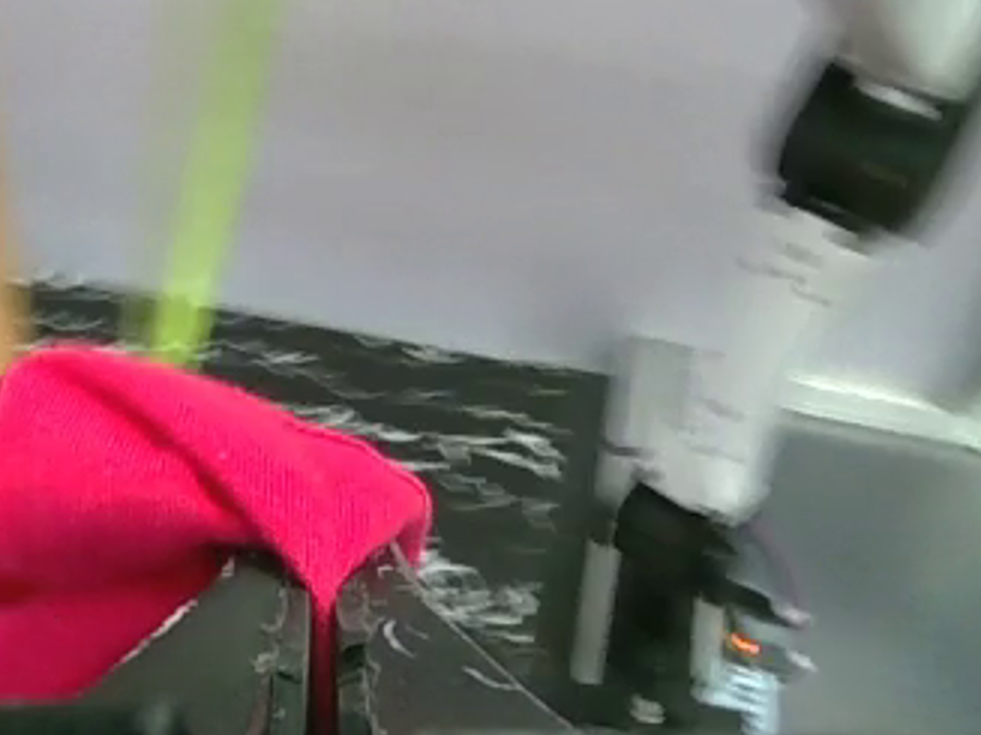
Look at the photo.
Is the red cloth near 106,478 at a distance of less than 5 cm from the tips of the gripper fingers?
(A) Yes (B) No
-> (A)
